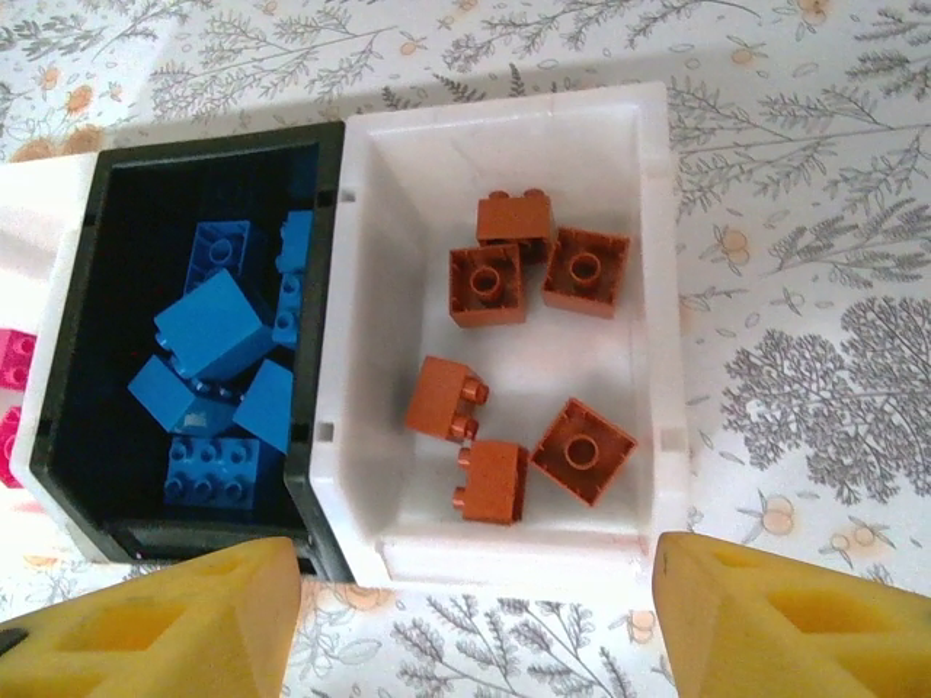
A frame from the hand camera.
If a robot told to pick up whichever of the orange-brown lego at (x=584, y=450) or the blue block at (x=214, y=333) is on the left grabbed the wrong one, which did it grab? the orange-brown lego
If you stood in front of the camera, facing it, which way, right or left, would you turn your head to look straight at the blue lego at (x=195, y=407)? right
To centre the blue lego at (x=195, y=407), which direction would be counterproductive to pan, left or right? right
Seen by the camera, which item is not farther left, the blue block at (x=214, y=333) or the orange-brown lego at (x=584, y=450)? the orange-brown lego
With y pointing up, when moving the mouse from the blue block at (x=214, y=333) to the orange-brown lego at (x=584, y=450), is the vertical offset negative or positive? negative
